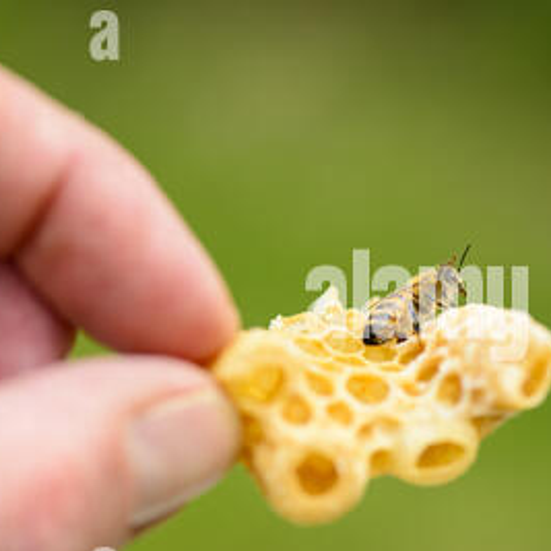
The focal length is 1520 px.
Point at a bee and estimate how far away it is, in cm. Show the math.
Location: (413, 304)
Edges: (362, 339), (471, 246)
Size in the image = sqrt((471 - 362)**2 + (339 - 246)**2) = 143 px
Real size ~ 1.6 cm
Depth = focal length * real size / size in the image = 1520 * 1.6 / 143 = 17.0 cm
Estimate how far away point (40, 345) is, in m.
0.158
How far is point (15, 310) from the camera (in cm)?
15.8
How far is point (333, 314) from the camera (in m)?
0.169
